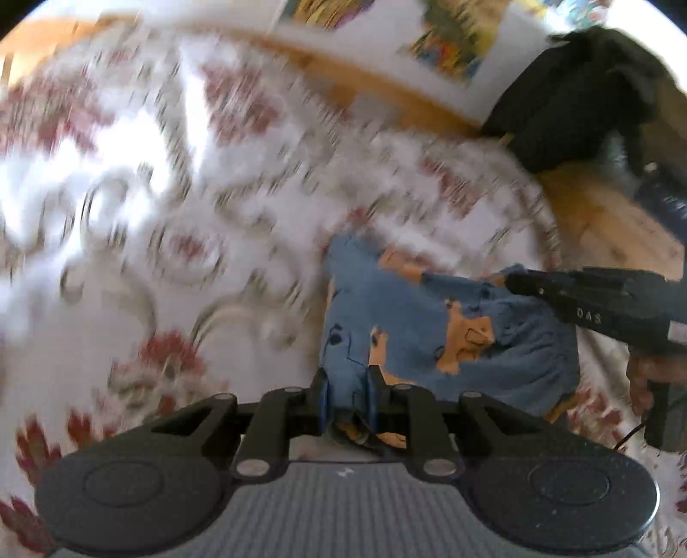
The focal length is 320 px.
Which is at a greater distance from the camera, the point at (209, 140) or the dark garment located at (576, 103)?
dark garment located at (576, 103)

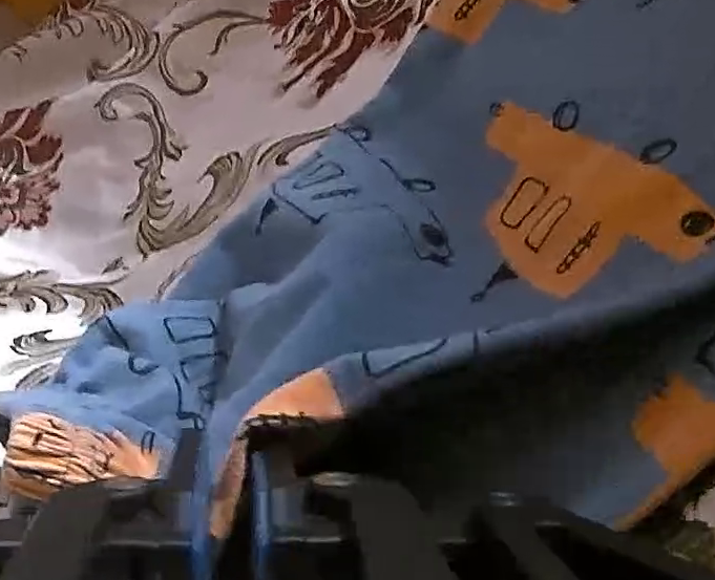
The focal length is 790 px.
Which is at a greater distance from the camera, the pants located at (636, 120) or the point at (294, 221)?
point at (294, 221)

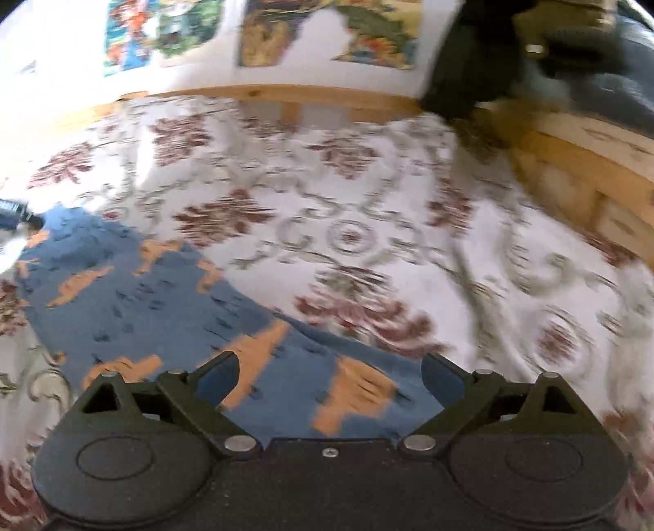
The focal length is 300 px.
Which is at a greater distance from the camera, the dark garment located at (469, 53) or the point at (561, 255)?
dark garment located at (469, 53)

